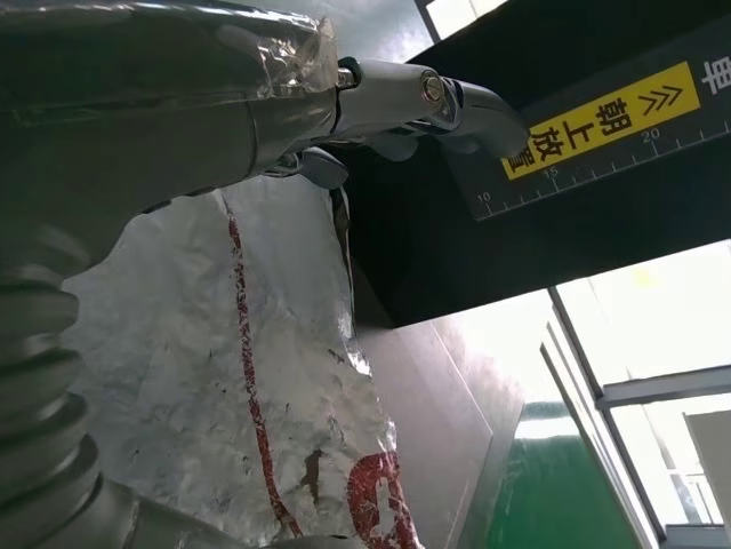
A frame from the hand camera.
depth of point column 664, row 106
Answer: Approximately 0.216 meters
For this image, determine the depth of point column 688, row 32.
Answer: Approximately 0.200 meters
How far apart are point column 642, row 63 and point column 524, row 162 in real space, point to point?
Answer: Approximately 0.070 meters
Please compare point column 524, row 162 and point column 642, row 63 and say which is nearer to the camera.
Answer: Point column 642, row 63
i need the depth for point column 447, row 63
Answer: Approximately 0.256 meters
